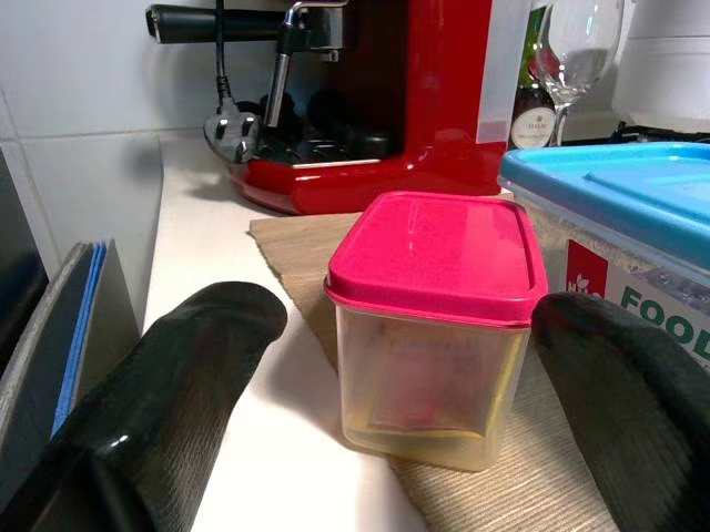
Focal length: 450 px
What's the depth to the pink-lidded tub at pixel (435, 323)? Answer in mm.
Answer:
123 mm, roughly.
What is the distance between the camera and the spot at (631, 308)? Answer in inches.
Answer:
The depth is 5.5 in.
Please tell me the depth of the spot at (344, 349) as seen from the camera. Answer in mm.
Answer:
Its depth is about 141 mm.
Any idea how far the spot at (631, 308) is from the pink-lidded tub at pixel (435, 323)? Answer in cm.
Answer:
6.6 cm or so.
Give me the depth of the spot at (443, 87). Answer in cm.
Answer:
36.2 cm or so.
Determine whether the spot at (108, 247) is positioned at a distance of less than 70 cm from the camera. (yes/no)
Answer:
Yes
